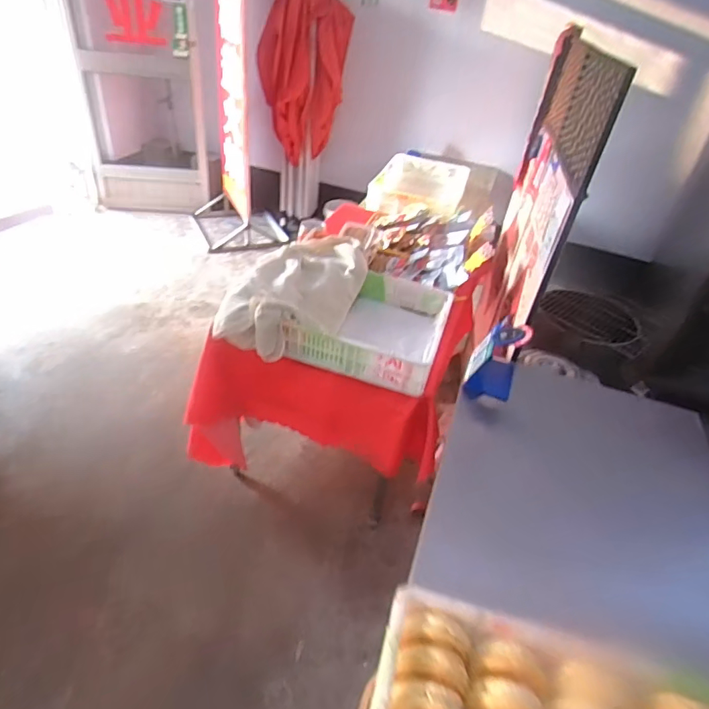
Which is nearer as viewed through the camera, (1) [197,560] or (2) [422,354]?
(2) [422,354]

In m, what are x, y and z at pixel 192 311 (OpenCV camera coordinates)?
(-0.921, -0.244, 2.787)

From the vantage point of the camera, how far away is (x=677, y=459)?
115.5cm

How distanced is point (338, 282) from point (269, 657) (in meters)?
1.165

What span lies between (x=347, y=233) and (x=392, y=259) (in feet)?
0.736

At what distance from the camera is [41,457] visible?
6.095ft

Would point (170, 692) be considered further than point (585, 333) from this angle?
No

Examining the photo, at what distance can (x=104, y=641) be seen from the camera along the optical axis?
144.1 cm

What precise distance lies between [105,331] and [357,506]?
56.64 inches

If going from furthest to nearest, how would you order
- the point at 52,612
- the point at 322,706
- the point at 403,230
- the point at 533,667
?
the point at 403,230
the point at 52,612
the point at 322,706
the point at 533,667

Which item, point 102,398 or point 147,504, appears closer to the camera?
point 147,504

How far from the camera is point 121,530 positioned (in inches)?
70.56

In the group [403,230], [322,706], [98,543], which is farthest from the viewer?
[403,230]

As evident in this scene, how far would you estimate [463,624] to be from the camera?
0.689m

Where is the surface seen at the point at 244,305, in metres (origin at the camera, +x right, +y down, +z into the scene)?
(-0.316, -0.140, 1.407)

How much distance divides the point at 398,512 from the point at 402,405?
562 millimetres

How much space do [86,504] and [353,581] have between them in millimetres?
1041

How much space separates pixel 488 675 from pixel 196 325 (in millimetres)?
2467

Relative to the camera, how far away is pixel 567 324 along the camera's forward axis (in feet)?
7.419

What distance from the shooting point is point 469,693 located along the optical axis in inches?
24.75

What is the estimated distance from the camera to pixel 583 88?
4.466ft

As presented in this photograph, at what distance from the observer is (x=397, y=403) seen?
1.442 metres

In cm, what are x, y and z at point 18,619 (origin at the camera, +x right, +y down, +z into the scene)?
(-104.5, 82.3, 150.6)
